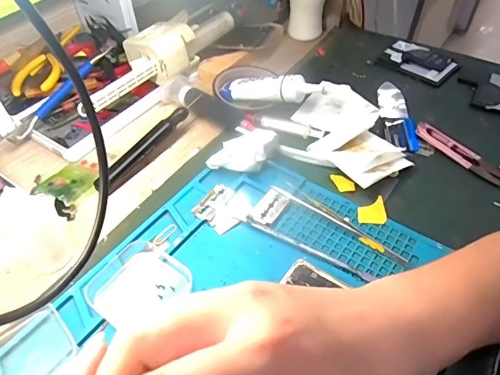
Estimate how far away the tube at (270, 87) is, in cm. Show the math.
Opposite edges: (229, 88), (322, 88)
Real size ~ 10.6 cm
Size in pixels = 322 - 229 = 93 px
Focal length ~ 390 px
Depth = focal length * real size / size in pixels = 390 * 10.6 / 93 = 44.5 cm
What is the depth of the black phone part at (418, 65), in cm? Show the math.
Opposite edges: (386, 48), (450, 74)
Real size ~ 9.2 cm
Size in pixels = sqrt((450 - 386)**2 + (74 - 48)**2) = 69 px
Depth = focal length * real size / size in pixels = 390 * 9.2 / 69 = 52.0 cm
